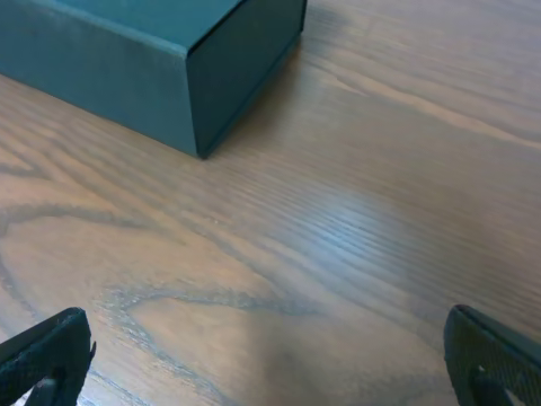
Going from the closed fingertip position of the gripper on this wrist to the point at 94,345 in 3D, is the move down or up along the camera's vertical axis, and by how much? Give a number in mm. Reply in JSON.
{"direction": "down", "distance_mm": 38}

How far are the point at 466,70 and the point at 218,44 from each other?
237 mm

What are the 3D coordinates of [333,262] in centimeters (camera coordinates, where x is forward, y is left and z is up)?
(21.6, -3.7, -3.5)

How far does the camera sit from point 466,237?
23.0 cm

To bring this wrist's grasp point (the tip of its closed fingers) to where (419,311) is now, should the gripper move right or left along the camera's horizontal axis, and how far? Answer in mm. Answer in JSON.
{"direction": "right", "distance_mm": 85}

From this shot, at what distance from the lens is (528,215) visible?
24.2 centimetres

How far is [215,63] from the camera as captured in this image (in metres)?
0.21

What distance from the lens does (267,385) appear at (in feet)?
0.59

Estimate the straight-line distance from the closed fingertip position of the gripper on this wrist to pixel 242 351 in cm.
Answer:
10.1

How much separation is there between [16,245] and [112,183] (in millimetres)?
65

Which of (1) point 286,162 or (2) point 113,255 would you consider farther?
(1) point 286,162

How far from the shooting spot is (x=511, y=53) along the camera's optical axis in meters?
0.34

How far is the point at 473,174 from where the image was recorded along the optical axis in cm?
25.9

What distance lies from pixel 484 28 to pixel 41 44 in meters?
0.39

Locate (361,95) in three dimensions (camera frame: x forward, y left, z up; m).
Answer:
(0.297, -0.073, 0.087)

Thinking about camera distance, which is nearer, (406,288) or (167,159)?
(406,288)

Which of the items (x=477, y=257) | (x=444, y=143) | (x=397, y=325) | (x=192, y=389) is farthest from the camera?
(x=444, y=143)

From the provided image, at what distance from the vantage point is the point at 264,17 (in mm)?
245

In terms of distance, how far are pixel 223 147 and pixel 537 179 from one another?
0.22 meters

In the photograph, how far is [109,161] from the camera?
246 mm

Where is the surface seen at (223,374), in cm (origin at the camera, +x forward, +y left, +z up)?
(18.0, 2.3, -8.5)

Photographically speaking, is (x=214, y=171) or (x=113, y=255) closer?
(x=113, y=255)

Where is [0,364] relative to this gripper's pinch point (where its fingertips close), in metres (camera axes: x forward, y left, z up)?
(-0.029, 0.047, 0.004)

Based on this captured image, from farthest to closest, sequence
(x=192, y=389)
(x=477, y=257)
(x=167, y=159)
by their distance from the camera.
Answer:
(x=167, y=159) > (x=477, y=257) > (x=192, y=389)

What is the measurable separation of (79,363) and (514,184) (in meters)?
0.28

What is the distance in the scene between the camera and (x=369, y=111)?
0.29 metres

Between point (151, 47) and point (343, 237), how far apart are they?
151 millimetres
